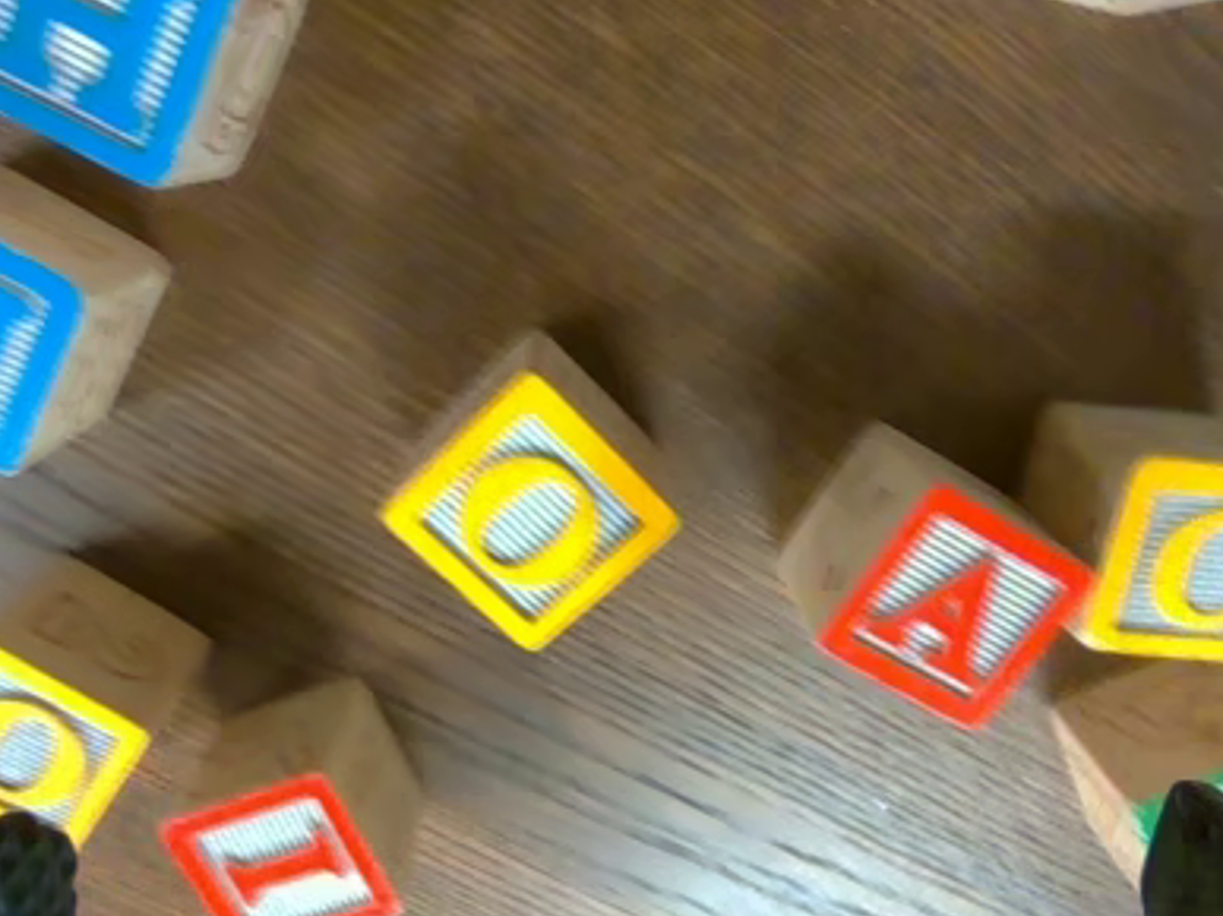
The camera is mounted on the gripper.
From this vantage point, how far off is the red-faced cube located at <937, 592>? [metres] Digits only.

0.145

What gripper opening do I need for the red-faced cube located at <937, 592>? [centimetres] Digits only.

4.1

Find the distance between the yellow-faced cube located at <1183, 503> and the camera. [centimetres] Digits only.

14.1

